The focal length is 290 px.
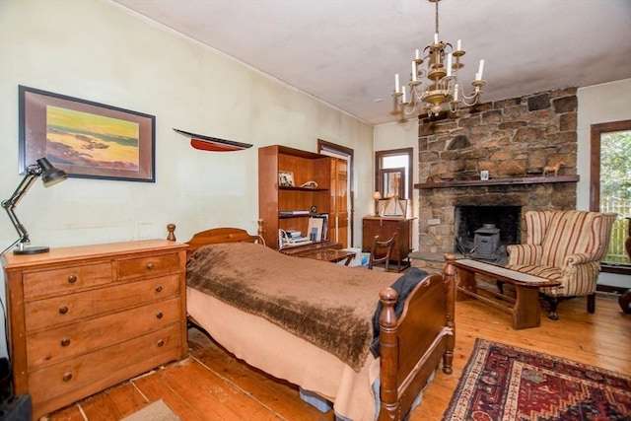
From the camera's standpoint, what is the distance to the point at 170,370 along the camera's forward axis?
2.08 metres

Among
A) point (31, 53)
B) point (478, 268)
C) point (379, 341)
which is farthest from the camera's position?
point (478, 268)

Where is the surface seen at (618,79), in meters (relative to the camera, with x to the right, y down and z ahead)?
(3.92, -1.70, 3.71)

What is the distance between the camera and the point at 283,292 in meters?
1.79

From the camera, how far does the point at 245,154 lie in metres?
3.21

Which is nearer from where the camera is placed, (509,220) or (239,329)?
(239,329)

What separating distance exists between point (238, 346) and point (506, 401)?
1.71 metres

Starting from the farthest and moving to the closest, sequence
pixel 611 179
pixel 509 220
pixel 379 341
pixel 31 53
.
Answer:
pixel 509 220, pixel 611 179, pixel 31 53, pixel 379 341

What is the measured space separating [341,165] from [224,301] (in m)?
2.58

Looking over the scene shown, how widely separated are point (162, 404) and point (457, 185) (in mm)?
4733

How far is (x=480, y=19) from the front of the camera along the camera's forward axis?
2.47 meters

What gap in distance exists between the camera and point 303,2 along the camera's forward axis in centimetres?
223

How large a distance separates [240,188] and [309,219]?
1.14 meters

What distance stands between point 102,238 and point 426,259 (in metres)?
4.39

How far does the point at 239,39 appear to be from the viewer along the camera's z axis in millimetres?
2725

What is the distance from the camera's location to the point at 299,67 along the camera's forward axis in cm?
329

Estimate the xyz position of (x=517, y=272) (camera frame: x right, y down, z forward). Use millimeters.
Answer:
(2184, 673, 3111)

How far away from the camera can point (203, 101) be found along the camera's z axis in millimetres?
2797

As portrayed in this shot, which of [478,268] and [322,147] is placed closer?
[478,268]

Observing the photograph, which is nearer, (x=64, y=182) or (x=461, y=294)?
(x=64, y=182)

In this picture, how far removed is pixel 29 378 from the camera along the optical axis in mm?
1543

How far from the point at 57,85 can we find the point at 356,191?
4251 millimetres

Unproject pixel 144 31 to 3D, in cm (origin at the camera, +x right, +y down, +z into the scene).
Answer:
(-141, -148, 238)
